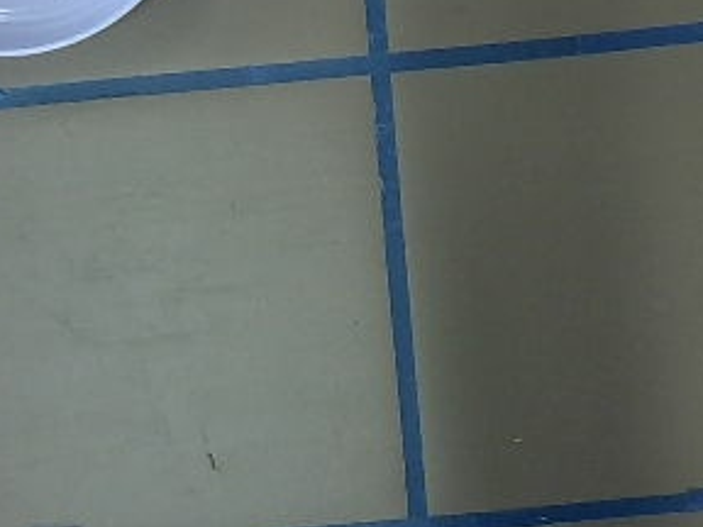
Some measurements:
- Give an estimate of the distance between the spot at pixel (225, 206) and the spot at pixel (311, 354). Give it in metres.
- 0.087 m.
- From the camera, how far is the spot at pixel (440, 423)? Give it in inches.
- 23.2 in.
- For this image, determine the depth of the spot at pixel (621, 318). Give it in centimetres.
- 57.8 cm.
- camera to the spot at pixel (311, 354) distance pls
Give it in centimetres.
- 58.1 cm.
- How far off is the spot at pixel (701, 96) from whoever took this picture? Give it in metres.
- 0.556 m.
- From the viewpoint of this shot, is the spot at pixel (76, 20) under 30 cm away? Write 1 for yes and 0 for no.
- 0
